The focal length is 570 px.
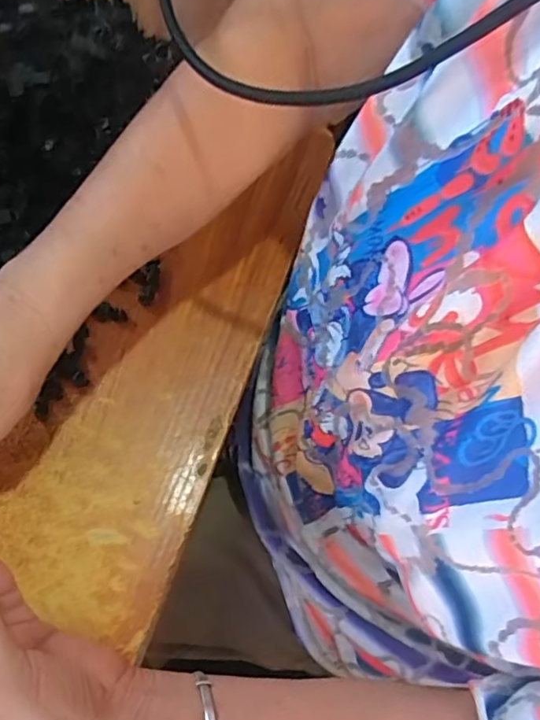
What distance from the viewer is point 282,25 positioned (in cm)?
34.1

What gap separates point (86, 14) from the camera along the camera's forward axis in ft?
1.603

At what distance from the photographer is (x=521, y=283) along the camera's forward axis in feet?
0.816

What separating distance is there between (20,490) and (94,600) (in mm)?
90

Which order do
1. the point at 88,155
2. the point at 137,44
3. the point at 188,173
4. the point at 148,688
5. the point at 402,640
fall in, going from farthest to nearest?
1. the point at 137,44
2. the point at 88,155
3. the point at 402,640
4. the point at 188,173
5. the point at 148,688

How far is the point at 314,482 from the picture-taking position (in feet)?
1.246

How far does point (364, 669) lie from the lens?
1.379ft

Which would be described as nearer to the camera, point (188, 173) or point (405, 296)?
point (405, 296)

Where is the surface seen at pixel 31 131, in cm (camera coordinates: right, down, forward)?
(-16.1, -14.4, 39.3)

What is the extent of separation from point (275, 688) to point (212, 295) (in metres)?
0.271

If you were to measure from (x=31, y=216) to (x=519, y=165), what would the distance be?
11.64 inches

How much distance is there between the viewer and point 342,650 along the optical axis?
424mm

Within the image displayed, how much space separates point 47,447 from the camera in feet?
1.204

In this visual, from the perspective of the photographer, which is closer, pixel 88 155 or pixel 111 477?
pixel 111 477

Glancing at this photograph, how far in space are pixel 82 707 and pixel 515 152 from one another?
11.86 inches

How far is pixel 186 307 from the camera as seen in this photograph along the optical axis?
1.399 feet

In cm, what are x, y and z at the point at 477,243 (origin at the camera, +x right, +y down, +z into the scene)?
(8.1, -4.2, 26.9)

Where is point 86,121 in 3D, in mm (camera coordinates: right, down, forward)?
(-133, -160, 427)

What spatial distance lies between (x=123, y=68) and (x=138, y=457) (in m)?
0.301

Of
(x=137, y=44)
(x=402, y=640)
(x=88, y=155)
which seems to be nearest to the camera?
(x=402, y=640)

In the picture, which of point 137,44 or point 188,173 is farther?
point 137,44

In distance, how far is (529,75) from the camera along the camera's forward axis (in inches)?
9.91

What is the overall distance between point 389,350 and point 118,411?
0.193 m
